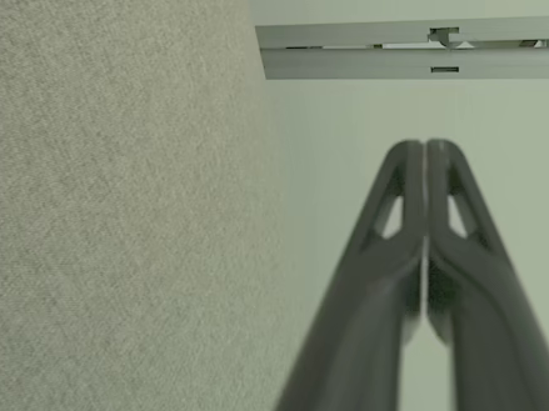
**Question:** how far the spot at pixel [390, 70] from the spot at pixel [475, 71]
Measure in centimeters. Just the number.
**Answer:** 10.7

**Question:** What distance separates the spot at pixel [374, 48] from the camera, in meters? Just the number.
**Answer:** 0.734

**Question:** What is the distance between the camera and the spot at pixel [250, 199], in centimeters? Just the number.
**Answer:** 41.5

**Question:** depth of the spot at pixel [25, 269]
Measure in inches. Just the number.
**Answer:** 9.0

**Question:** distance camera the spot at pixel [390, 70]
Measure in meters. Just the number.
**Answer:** 0.743

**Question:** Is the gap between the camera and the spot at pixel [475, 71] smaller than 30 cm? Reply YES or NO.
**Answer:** NO

